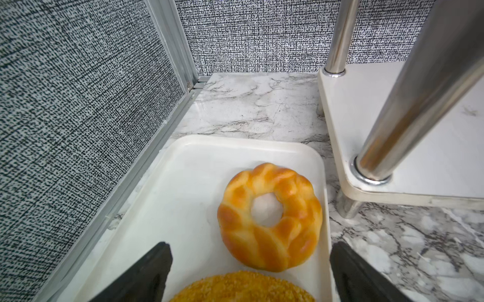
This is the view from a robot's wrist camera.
Q: Would the gripper have to move left or right to meet the tray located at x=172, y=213?
A: Left.
Q: Quick one: depth of the tray, in centimetres? Round it. Spell it out.
A: Twenty centimetres.
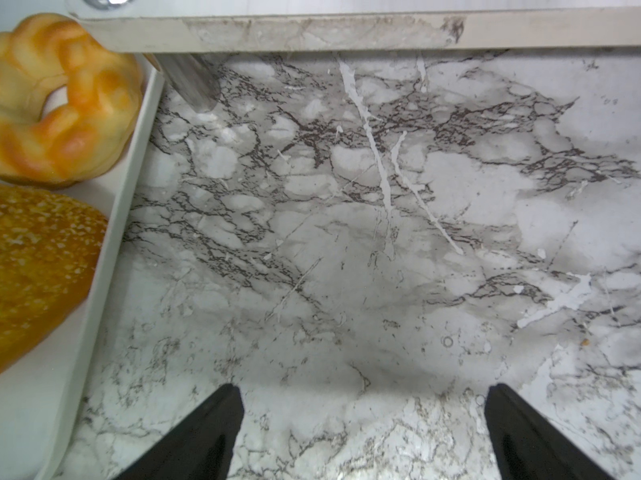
Q: Would the gripper have to move left or right to meet the tray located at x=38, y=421?
A: Left.
Q: Quick one: depth of the tray, in centimetres? Round it. Spell it out.
A: Fourteen centimetres.
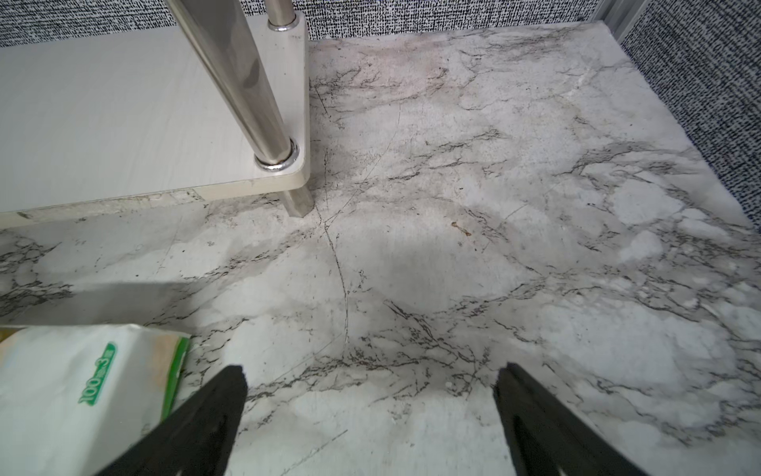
Q: Would the gripper have to move left or right to meet the metal leg located at x=297, y=200?
A: Left.
Q: Quick one: depth of the metal leg located at x=297, y=200, in centimetres? Round it. Spell it out.
A: Twenty-two centimetres.
